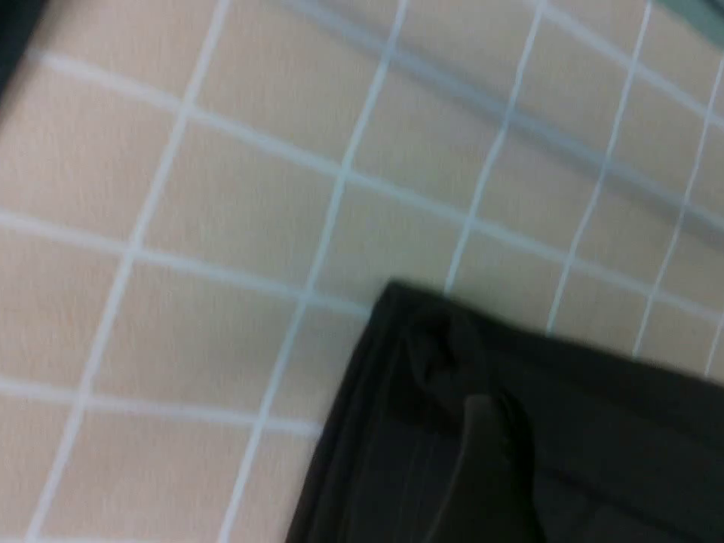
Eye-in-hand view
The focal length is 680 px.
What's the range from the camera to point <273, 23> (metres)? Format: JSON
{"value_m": 0.179}
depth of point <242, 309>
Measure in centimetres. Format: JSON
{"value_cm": 18.2}
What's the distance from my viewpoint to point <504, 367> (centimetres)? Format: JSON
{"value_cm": 22.7}
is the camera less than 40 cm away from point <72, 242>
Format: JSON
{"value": true}
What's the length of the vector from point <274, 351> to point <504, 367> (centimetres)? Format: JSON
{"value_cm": 8.2}
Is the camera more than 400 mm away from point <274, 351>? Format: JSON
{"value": false}
